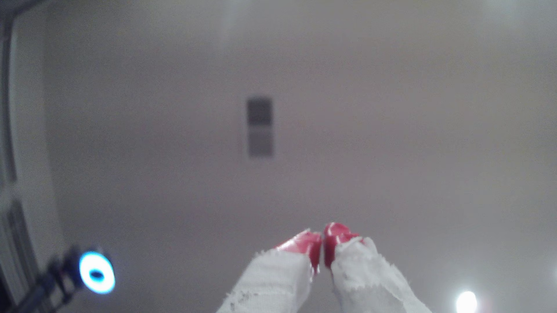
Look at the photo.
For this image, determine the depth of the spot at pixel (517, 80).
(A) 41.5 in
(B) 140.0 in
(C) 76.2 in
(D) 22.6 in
D
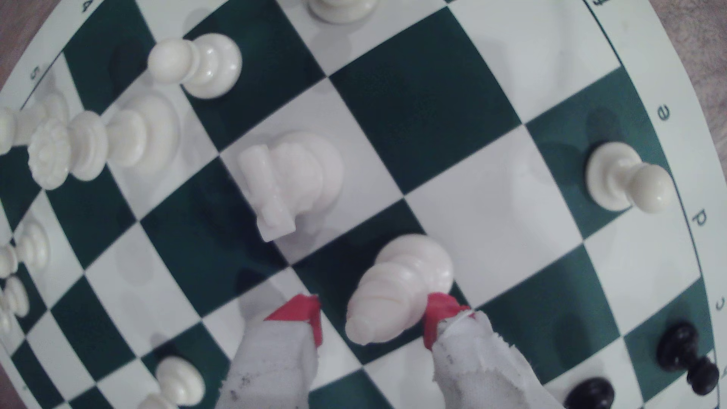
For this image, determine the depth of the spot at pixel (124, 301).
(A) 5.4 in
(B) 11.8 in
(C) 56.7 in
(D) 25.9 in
A
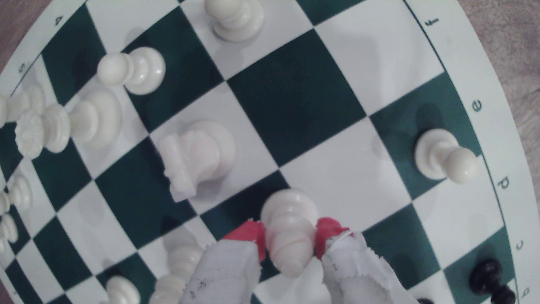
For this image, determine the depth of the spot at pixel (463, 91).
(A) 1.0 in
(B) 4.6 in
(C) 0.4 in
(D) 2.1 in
B
